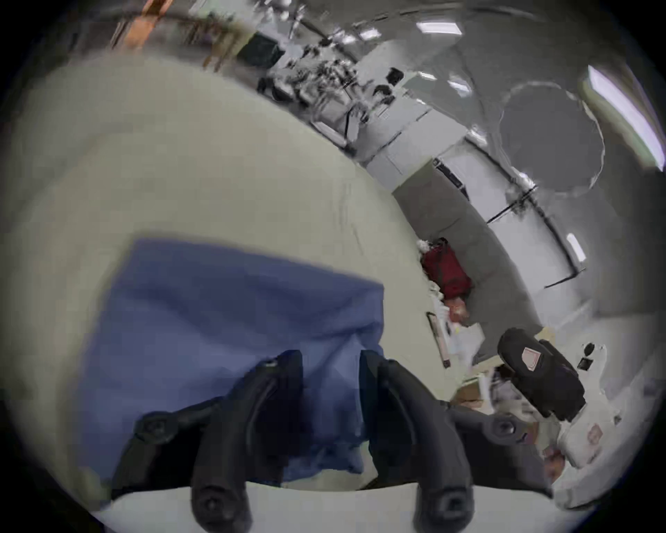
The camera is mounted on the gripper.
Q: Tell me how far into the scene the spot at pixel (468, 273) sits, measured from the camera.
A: Depth: 29.8 inches.
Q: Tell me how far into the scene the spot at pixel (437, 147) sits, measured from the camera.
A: Depth: 86.3 inches.
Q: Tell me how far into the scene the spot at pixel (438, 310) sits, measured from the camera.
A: Depth: 23.4 inches.
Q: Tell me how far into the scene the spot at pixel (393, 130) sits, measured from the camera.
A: Depth: 113.6 inches.
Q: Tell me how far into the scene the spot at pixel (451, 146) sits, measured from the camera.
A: Depth: 79.8 inches.
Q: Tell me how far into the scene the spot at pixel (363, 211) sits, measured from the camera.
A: Depth: 20.1 inches.
